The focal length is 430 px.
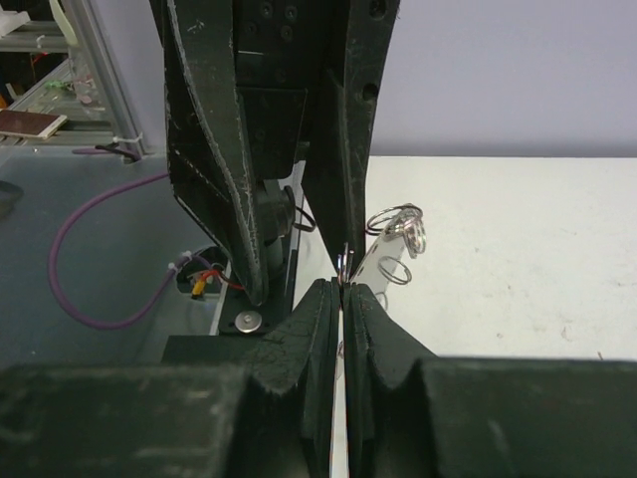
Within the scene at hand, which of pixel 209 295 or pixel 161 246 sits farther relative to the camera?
pixel 161 246

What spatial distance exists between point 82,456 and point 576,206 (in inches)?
28.82

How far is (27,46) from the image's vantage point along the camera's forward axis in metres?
1.107

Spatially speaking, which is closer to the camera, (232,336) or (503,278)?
(232,336)

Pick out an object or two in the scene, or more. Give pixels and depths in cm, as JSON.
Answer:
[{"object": "phone", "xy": [15, 122], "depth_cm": 85.2}]

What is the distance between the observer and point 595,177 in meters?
0.682

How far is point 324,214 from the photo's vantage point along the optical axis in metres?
0.195

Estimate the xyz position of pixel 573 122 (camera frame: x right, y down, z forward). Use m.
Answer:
(0.436, -0.198, 0.702)

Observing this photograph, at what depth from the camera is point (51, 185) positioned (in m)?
0.709

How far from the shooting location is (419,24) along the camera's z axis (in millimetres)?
608

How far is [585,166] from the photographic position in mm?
704

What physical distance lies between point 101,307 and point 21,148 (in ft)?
1.450

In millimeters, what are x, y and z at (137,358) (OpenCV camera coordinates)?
(-193, 129, 477)

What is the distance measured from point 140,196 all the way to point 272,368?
0.667 m

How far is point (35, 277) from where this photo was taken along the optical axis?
0.570 metres

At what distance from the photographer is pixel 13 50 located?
1122 millimetres

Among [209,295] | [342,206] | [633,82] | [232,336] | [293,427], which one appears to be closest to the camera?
[293,427]

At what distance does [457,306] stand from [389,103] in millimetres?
359
